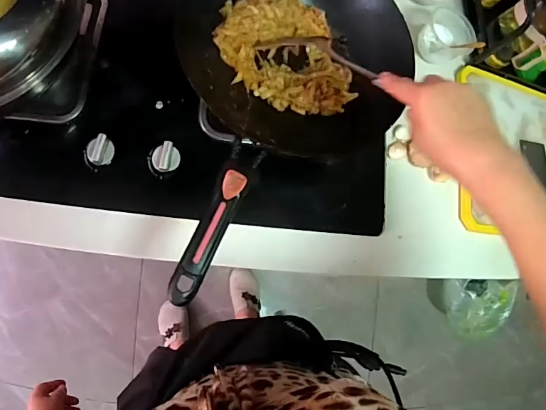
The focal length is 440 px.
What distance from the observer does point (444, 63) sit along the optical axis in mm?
723

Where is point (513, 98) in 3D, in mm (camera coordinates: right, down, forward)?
(481, -205, 754)

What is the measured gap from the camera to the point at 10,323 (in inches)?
44.94

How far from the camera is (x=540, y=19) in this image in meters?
0.623

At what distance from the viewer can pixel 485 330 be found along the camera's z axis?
0.756 m

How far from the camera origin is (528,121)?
753mm

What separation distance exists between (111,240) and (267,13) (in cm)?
38.3

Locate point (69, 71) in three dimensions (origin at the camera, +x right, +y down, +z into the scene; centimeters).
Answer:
(-29.9, -19.7, 57.6)

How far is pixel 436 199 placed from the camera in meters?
0.671

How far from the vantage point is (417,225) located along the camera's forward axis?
26.16 inches

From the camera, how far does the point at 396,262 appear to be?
0.656 m

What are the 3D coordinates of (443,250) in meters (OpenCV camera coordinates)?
(0.275, 0.075, 0.667)

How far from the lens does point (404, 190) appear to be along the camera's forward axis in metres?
0.667
